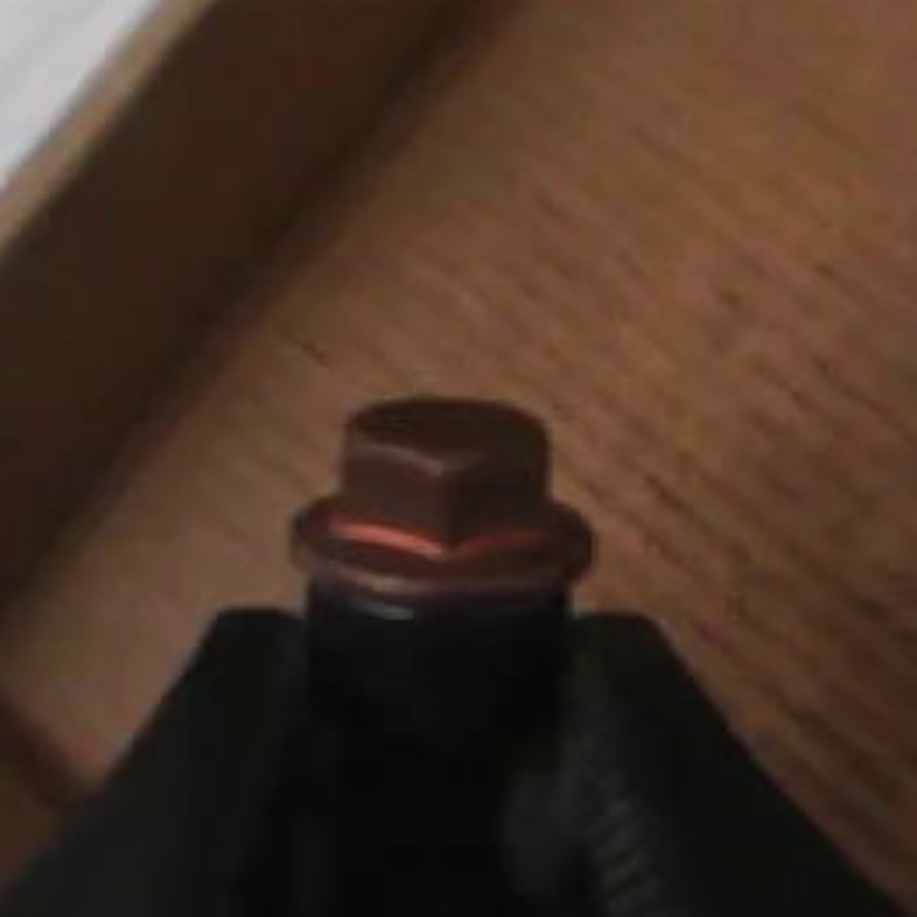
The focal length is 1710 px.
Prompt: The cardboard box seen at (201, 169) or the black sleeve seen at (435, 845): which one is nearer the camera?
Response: black sleeve

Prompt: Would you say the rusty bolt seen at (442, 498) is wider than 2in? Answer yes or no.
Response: no

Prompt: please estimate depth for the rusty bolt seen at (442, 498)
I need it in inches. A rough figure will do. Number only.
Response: 4

